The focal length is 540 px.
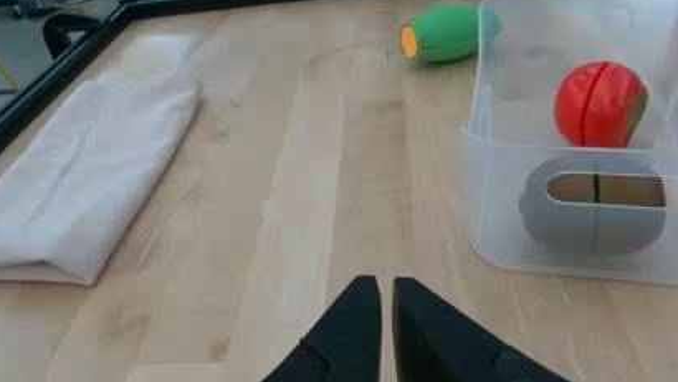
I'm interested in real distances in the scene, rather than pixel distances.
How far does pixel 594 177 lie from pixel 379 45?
33.5cm

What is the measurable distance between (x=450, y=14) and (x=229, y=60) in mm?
227

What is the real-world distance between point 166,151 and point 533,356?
29.3 centimetres

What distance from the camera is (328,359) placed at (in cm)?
6.9

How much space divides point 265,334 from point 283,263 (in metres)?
0.050

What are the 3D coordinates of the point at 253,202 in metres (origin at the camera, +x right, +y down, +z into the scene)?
(-0.056, 0.008, 0.355)

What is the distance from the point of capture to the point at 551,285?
26.6cm

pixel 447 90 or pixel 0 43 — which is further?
pixel 0 43

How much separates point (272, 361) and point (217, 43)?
42.5cm

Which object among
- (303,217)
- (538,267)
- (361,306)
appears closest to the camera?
(361,306)

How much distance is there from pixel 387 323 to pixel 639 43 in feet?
0.883

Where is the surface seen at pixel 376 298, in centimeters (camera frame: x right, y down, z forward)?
(0.7, 1.9, 9.4)

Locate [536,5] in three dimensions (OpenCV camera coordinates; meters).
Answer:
(0.137, -0.128, 0.376)

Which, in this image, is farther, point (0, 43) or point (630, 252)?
point (0, 43)

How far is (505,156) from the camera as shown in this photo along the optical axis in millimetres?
232

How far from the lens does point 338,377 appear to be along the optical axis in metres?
0.065

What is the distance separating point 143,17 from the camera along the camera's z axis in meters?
0.700

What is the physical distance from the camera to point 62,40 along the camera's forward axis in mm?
635

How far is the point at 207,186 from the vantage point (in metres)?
0.376

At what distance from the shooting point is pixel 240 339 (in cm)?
26.5

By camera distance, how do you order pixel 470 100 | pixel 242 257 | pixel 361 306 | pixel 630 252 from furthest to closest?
pixel 470 100 → pixel 242 257 → pixel 630 252 → pixel 361 306

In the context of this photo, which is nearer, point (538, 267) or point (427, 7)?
point (538, 267)

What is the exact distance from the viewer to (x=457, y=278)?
278 millimetres
